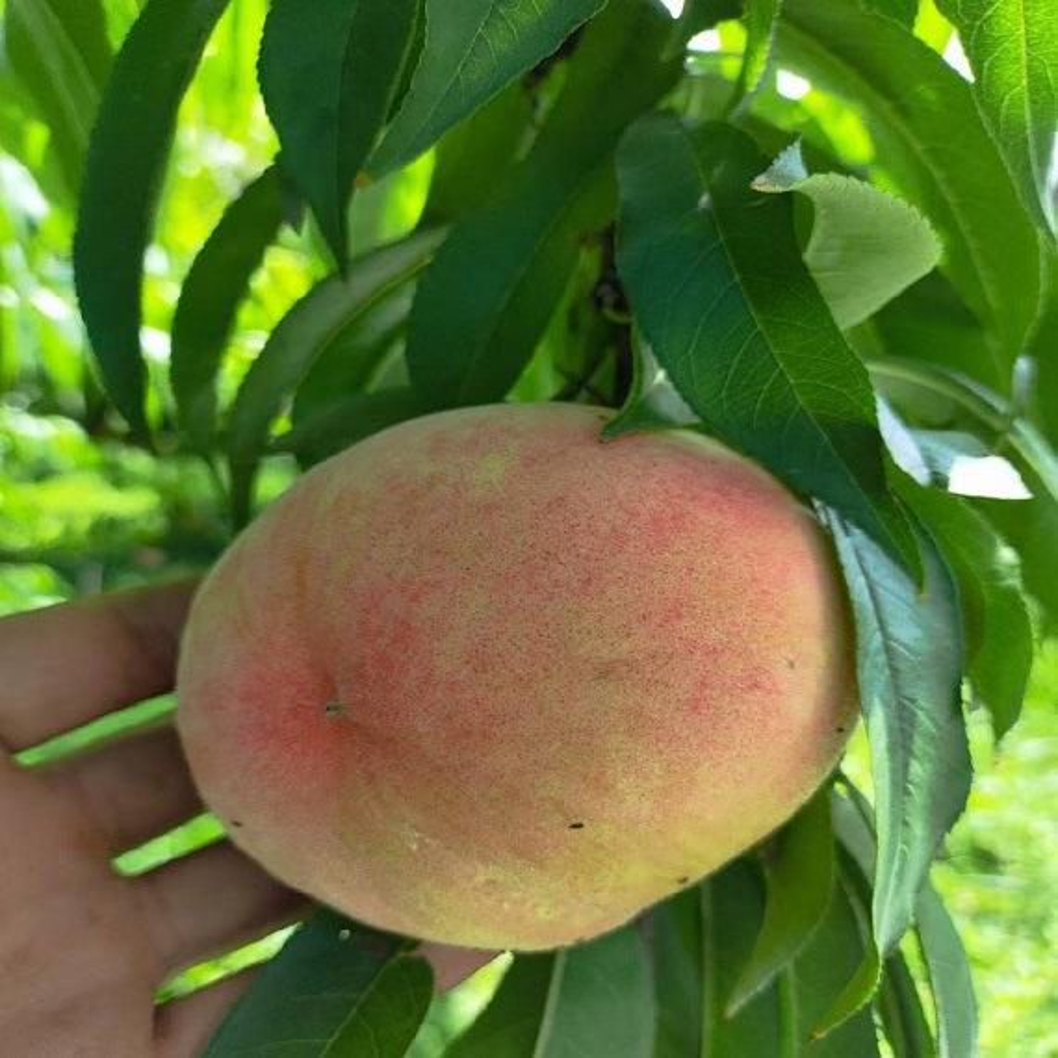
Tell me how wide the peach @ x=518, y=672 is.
roughly 7.5 centimeters
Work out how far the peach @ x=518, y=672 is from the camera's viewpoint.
roughly 26.5 centimeters
